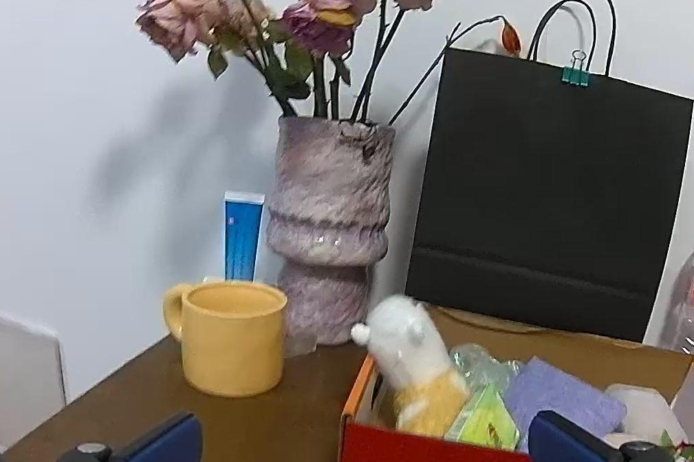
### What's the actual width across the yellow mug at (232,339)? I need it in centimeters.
about 9.5 centimetres

